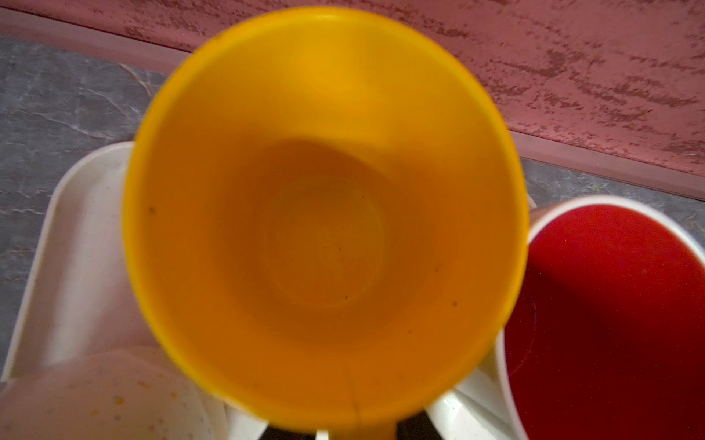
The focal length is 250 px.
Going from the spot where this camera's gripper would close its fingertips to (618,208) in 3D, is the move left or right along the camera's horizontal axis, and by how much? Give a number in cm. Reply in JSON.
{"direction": "right", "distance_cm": 8.8}

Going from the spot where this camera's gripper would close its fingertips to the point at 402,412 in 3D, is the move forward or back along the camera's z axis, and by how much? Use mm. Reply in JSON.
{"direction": "back", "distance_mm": 48}

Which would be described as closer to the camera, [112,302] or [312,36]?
[312,36]

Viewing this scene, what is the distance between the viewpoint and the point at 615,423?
0.091 metres

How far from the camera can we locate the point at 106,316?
124mm

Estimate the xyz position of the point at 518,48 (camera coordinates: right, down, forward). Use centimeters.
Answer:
(9.3, -8.7, 13.7)

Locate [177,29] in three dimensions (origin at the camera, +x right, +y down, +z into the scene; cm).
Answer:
(-11.5, -11.7, 16.4)

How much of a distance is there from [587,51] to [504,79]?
1.50 inches

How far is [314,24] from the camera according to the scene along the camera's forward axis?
54 millimetres

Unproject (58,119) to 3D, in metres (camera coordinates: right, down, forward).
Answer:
(-0.169, -0.053, 0.144)

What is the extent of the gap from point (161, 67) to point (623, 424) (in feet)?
0.947

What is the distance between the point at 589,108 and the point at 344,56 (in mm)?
198

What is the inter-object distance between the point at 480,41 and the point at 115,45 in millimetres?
232

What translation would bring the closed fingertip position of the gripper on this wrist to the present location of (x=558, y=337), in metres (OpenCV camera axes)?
(0.110, 0.008, 0.035)

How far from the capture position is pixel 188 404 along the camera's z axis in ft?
0.296

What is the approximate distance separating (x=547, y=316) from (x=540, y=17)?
0.144 metres

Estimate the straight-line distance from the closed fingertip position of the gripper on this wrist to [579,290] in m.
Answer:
0.116

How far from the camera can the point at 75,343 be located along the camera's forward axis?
121mm

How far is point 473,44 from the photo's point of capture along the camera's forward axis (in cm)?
13.9

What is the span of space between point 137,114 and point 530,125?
274mm

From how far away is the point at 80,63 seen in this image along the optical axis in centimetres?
15.1

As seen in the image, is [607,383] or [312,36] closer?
[312,36]

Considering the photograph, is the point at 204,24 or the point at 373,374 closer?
the point at 373,374

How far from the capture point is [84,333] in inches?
4.81

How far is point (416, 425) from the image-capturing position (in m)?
0.060

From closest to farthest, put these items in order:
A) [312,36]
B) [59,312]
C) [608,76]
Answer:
[312,36] < [59,312] < [608,76]

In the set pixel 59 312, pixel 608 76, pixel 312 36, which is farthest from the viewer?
pixel 608 76
